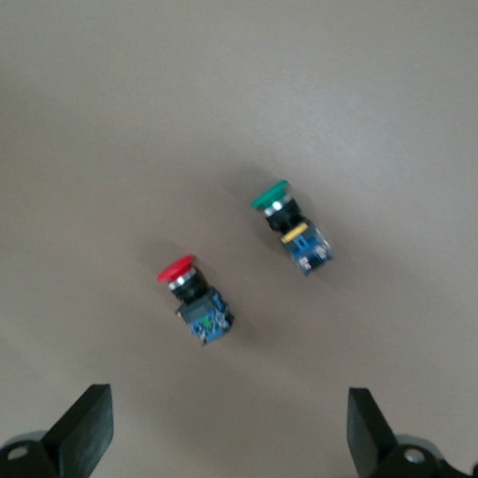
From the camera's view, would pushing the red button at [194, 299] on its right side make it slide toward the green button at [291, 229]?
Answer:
no
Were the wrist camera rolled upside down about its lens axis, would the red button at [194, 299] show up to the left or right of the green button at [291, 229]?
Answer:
right
